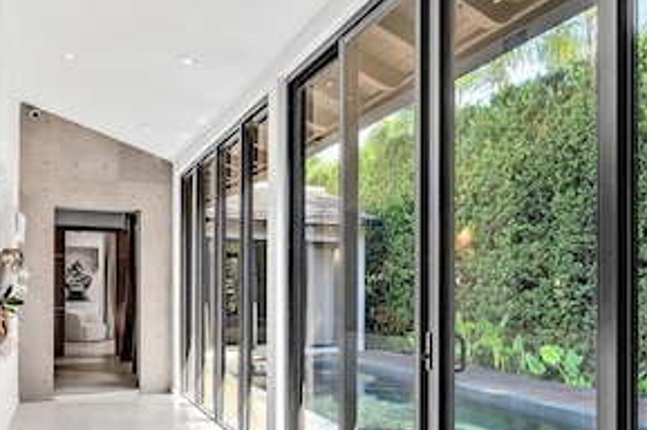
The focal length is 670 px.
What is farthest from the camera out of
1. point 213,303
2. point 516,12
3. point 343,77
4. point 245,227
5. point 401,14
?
point 213,303

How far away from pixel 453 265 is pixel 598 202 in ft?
2.99

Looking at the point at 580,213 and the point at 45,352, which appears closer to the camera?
the point at 580,213

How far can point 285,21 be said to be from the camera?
4.41 metres

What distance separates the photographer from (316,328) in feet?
14.4

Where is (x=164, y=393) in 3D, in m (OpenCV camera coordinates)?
(-2.04, 2.33, 8.73)

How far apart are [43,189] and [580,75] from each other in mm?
7700

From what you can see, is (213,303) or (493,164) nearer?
(493,164)

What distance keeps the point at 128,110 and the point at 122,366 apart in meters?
4.97

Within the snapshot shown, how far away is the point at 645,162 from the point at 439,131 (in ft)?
3.81

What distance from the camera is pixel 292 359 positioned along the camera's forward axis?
4.64m

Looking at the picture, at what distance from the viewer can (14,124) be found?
22.3ft

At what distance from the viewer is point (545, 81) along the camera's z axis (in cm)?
237

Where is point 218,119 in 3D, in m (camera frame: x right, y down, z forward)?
(-0.98, -0.87, 6.70)

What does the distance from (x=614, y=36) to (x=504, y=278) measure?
918 mm

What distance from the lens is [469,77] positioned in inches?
111

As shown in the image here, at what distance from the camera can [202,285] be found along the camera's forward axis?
7.49 meters

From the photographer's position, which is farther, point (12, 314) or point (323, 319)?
point (12, 314)

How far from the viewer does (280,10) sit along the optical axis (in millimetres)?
4272

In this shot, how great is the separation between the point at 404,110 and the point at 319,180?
118 cm

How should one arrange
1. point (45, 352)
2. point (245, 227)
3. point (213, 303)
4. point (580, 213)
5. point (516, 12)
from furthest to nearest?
1. point (45, 352)
2. point (213, 303)
3. point (245, 227)
4. point (516, 12)
5. point (580, 213)

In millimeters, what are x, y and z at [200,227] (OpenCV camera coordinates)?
(-1351, 171, 7737)

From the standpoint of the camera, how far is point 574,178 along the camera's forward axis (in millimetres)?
2174
